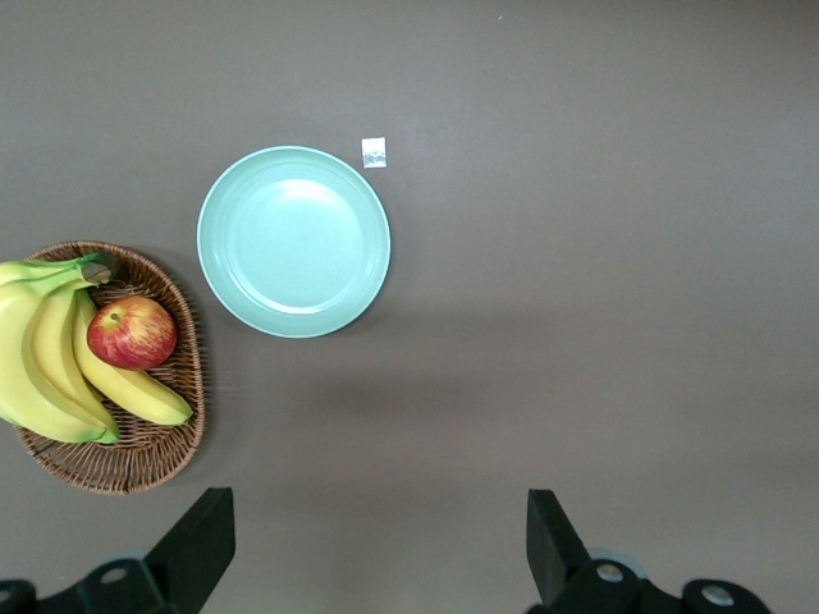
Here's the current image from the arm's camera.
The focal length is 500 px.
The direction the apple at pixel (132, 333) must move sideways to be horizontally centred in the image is right.
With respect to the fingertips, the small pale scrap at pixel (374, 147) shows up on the left side of the frame.
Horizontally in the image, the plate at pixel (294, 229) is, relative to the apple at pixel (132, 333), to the right.
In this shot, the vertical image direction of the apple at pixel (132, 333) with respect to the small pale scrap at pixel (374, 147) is down.
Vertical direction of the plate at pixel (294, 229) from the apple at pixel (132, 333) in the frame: up
